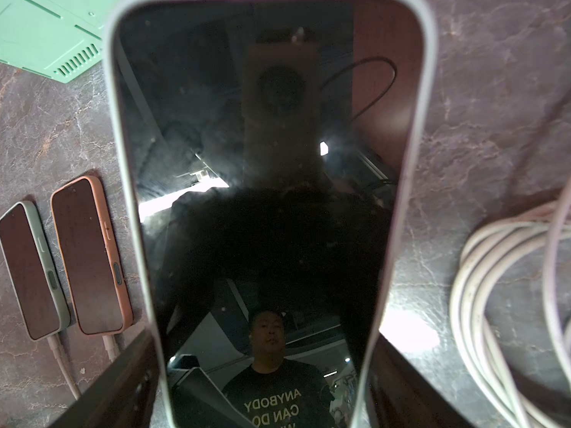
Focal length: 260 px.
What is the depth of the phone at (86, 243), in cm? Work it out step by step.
Real size ≈ 15.0 cm
Edge pixels: (72, 181), (108, 334)
Size in pixels = √((108 − 72)² + (334 − 181)²) = 157 px
Distance from the camera = focal length × real size / size in pixels = 260 × 15.0 / 157 = 24.8 cm
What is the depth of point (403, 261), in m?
0.16
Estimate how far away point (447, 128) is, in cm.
15.2
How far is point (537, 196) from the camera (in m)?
0.14
